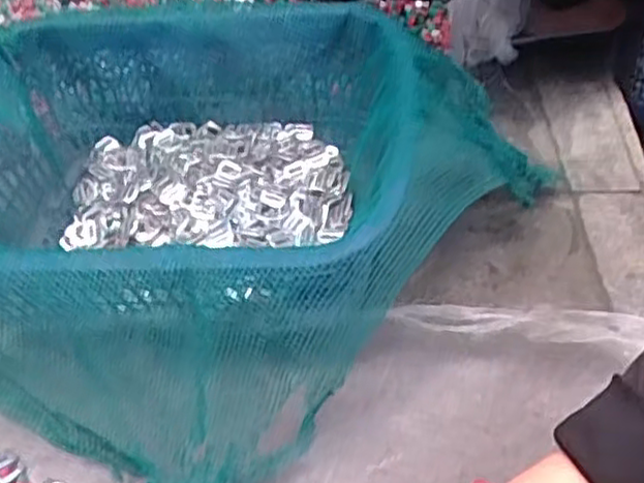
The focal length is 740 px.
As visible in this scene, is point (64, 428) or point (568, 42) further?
point (568, 42)

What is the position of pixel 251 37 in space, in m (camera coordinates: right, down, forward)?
(-0.072, -0.208, 0.750)

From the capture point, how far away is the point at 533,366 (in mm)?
594

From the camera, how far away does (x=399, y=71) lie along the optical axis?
65.3 centimetres

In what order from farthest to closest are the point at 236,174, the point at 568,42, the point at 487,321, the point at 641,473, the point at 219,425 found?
the point at 568,42 > the point at 236,174 > the point at 487,321 > the point at 219,425 > the point at 641,473

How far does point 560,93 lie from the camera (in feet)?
2.80

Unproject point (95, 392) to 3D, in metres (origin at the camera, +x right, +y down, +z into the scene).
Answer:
(-0.170, 0.113, 0.567)

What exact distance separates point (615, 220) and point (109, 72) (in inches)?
21.79

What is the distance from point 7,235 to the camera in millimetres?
765

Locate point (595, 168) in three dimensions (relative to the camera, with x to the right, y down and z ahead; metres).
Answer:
(0.296, -0.079, 0.784)

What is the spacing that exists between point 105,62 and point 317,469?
1.595ft

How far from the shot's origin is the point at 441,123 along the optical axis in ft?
1.92

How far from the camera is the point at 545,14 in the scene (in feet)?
2.79

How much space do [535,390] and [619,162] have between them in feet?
1.07

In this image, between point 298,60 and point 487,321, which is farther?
point 298,60

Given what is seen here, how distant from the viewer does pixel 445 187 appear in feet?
1.94

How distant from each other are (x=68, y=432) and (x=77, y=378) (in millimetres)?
45

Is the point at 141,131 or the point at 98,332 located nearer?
the point at 98,332

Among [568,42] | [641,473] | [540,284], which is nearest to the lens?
[641,473]

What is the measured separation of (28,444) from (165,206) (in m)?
0.25

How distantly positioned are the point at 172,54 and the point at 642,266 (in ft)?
1.71

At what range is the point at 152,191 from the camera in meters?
0.76

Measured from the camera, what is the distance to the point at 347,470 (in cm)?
57.5
